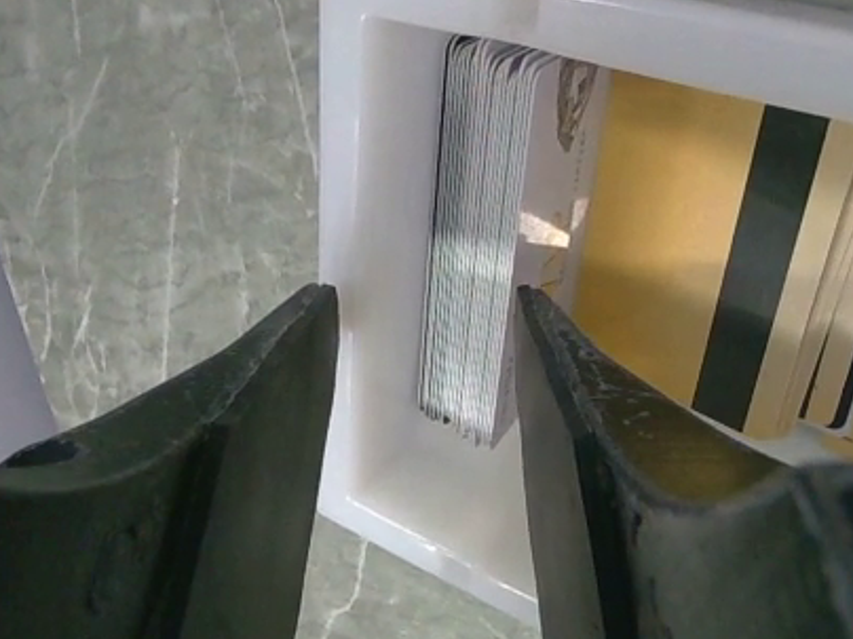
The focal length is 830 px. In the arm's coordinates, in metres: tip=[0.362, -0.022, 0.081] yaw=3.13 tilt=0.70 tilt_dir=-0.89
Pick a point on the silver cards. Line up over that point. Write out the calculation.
Silver cards: at (471, 241)
Spot straight below the gripper: (527, 256)
Error right in the image: about -0.007 m
Error up in the image: about 0.006 m
Image right, in the arm's axes = (cos(yaw), sin(yaw)) = (cos(3.13), sin(3.13)) = (-1.000, 0.012)
Image up, in the arm's axes = (-sin(yaw), cos(yaw)) = (-0.012, -1.000)
Move = error right * image right + error up * image up = -0.007 * (-1.000, 0.012) + 0.006 * (-0.012, -1.000) = (0.007, -0.006) m
Target = tip + move = (0.362, -0.022) + (0.007, -0.006) = (0.369, -0.028) m
Length of the move = sqrt(0.007^2 + (-0.006)^2) = 0.009 m
Lined up already (within 0.02 m)? 0.009 < 0.02, so yes
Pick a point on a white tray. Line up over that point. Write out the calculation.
White tray: at (357, 110)
Spot straight below the gripper: (527, 256)
Error right in the image: about -0.015 m
Error up in the image: about 0.036 m
Image right, in the arm's axes = (cos(yaw), sin(yaw)) = (cos(3.13), sin(3.13)) = (-1.000, 0.012)
Image up, in the arm's axes = (-sin(yaw), cos(yaw)) = (-0.012, -1.000)
Move = error right * image right + error up * image up = -0.015 * (-1.000, 0.012) + 0.036 * (-0.012, -1.000) = (0.015, -0.036) m
Target = tip + move = (0.362, -0.022) + (0.015, -0.036) = (0.377, -0.058) m
Length of the move = sqrt(0.015^2 + (-0.036)^2) = 0.039 m
Lined up already (within 0.02 m)? 0.039 >= 0.02, so no
